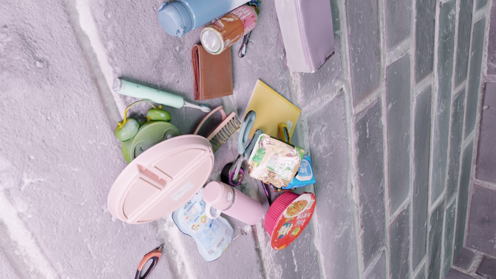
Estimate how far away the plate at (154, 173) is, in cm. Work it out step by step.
Opposite edges: (110, 213), (211, 146)
Real size: about 23.6 cm
Apparent size = sqrt((211 - 110)^2 + (213 - 146)^2) = 121 px
Focal length: about 360 px
Distance = focal length * real size / apparent size = 360 * 23.6 / 121 = 70.2 cm
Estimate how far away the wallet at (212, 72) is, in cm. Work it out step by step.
Opposite edges: (200, 43), (200, 100)
Real size: about 12.6 cm
Apparent size = 100 - 43 = 57 px
Distance = focal length * real size / apparent size = 360 * 12.6 / 57 = 79.6 cm
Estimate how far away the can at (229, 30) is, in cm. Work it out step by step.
Opposite edges: (202, 45), (258, 9)
Real size: about 14.2 cm
Apparent size = sqrt((258 - 202)^2 + (45 - 9)^2) = 67 px
Distance = focal length * real size / apparent size = 360 * 14.2 / 67 = 76.3 cm
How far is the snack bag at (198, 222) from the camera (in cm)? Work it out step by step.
Opposite edges: (186, 202), (225, 249)
Real size: about 14.6 cm
Apparent size = sqrt((225 - 186)^2 + (249 - 202)^2) = 61 px
Distance = focal length * real size / apparent size = 360 * 14.6 / 61 = 86.2 cm
